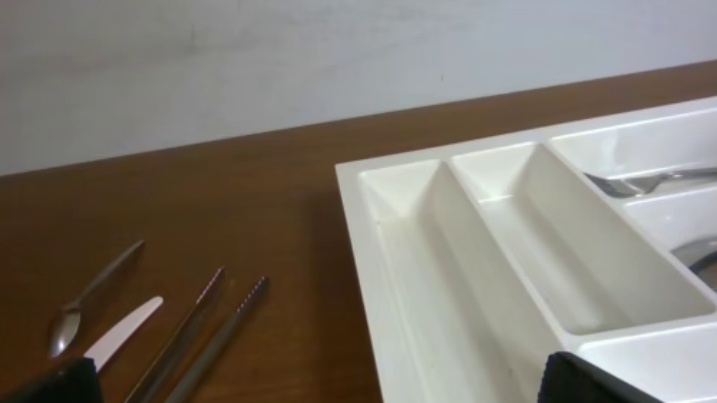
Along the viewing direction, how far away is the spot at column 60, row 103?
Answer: Roughly 57.2 cm
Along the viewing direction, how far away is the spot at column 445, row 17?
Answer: Roughly 57.0 cm
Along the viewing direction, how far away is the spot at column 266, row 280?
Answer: Roughly 36.5 cm
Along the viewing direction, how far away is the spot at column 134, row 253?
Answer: Roughly 42.1 cm
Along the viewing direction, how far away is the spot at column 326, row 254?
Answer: Roughly 39.0 cm
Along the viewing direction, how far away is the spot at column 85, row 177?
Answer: Roughly 57.7 cm
